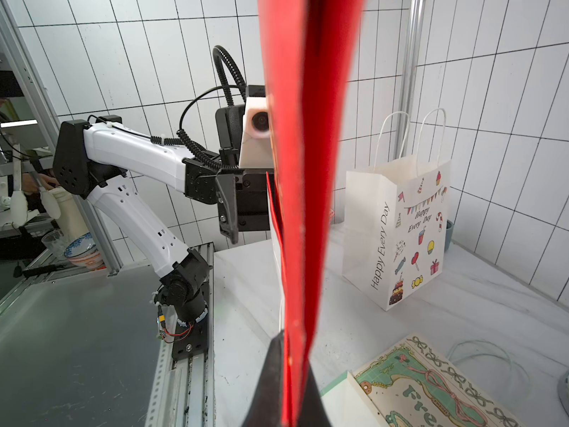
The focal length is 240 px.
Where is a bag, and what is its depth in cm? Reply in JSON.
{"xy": [395, 194], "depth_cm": 42.3}
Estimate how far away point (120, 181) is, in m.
0.439
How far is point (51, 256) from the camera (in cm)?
82.1
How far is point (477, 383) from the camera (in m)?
0.383
